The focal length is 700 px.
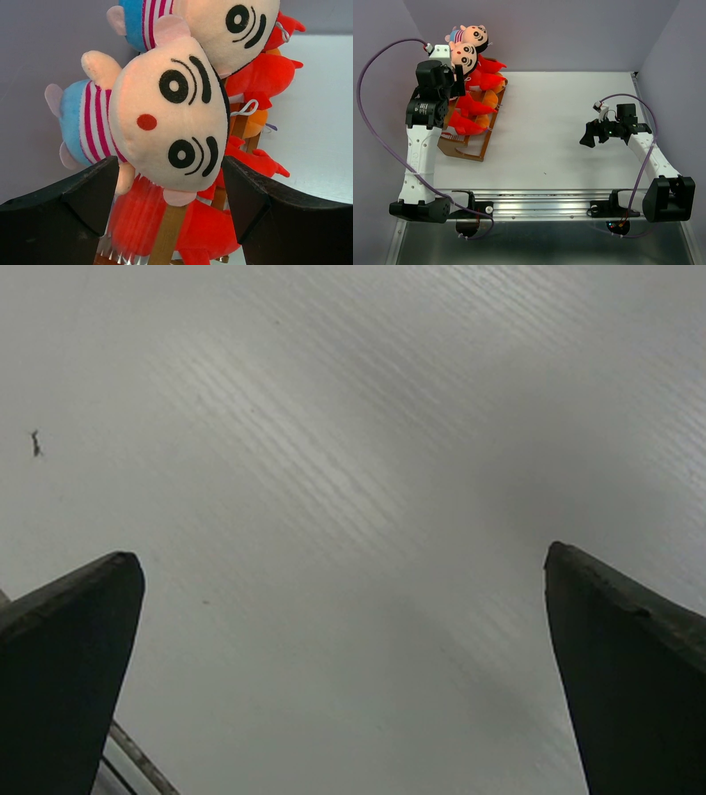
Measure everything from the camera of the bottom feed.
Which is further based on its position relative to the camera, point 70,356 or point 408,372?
point 70,356

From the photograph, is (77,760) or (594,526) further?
(594,526)

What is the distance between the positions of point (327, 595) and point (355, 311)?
11.2cm

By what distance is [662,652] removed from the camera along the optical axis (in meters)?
0.091

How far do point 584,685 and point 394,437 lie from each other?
157 millimetres

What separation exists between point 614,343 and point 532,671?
0.120 meters

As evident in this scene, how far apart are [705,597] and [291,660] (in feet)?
0.519

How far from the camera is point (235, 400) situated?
0.289m

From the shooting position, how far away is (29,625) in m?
0.102

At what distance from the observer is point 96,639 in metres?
0.126

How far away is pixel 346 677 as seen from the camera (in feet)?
0.938

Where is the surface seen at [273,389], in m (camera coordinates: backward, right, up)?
(-0.282, -0.032, 0.057)

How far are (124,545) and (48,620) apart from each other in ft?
0.711

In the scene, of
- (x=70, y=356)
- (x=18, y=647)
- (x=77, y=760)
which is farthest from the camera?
(x=70, y=356)

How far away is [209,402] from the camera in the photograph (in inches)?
11.54

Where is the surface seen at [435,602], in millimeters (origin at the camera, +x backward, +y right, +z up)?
(-269, 31, -27)

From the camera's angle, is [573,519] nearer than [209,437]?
Yes

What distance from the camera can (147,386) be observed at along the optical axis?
0.994ft

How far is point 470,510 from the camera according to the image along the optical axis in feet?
0.853

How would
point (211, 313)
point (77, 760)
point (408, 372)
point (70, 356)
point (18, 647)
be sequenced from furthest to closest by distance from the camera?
point (70, 356) > point (211, 313) > point (408, 372) > point (77, 760) > point (18, 647)

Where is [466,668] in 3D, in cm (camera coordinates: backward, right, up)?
(-26.8, 4.3, -5.2)

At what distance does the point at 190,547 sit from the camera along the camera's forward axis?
0.999 feet

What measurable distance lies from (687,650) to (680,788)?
1.7 cm
